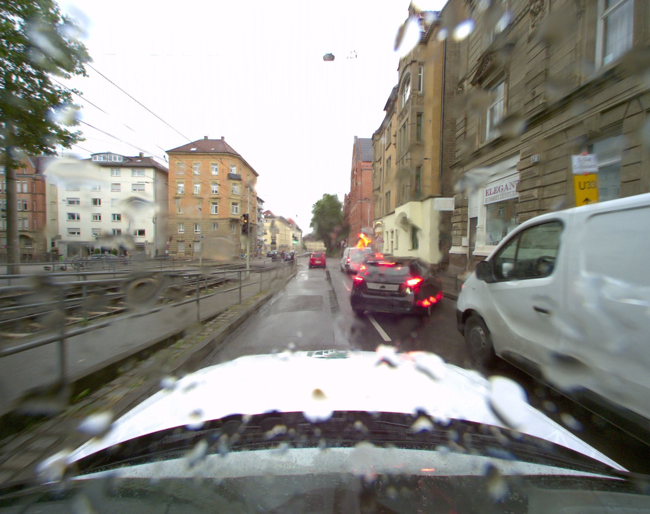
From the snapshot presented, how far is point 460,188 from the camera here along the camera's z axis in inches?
488

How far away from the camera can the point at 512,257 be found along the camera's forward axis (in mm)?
3024

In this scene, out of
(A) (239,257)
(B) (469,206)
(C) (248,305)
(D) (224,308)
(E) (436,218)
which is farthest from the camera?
(A) (239,257)

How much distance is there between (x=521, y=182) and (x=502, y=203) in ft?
9.26

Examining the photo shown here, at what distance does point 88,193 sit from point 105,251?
10.9 metres

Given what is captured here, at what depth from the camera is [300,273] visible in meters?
19.3

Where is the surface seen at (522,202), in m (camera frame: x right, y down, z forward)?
(6.43, -1.75, 8.47)

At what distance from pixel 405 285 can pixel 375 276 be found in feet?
2.27

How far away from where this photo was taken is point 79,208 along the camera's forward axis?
48.1m

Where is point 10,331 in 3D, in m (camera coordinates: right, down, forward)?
(-6.60, 1.54, 5.51)

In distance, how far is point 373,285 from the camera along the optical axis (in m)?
5.82

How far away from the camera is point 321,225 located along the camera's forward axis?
7829 cm

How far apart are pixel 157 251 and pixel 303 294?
169 ft

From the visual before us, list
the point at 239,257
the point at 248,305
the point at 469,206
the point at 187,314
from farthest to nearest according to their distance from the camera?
the point at 239,257
the point at 469,206
the point at 248,305
the point at 187,314

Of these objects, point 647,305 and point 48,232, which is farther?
point 48,232

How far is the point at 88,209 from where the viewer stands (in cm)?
4823

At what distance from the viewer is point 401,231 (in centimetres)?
2205

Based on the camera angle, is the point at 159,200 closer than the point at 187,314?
No

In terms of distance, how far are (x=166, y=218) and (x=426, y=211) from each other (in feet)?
173

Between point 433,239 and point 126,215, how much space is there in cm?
5449

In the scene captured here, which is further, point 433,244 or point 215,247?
point 215,247

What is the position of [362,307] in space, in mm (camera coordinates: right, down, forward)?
(850, 1123, 5947)

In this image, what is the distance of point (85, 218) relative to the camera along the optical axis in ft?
158
